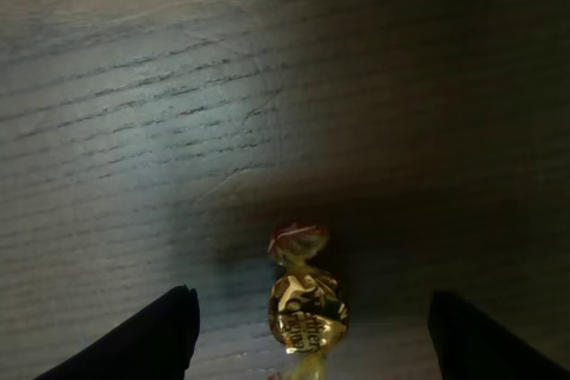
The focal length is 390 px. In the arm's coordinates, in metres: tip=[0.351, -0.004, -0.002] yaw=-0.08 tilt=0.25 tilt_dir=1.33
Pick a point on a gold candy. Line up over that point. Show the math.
Gold candy: at (306, 302)
Spot straight below the gripper: (319, 286)
Offset right in the image: about -0.004 m
Offset up in the image: about -0.004 m
Image right, in the arm's axes = (cos(yaw), sin(yaw)) = (cos(-0.08), sin(-0.08)) = (0.997, -0.080)
Image up, in the arm's axes = (-sin(yaw), cos(yaw)) = (0.080, 0.997)
Move = offset right * image right + offset up * image up = -0.004 * (0.997, -0.080) + (-0.004) * (0.080, 0.997) = (-0.004, -0.004) m
Target = tip + move = (0.351, -0.004) + (-0.004, -0.004) = (0.347, -0.008) m
Distance to move = sqrt((-0.004)^2 + (-0.004)^2) = 0.006 m
Already lined up (within 0.02 m)? 0.006 < 0.02, so yes
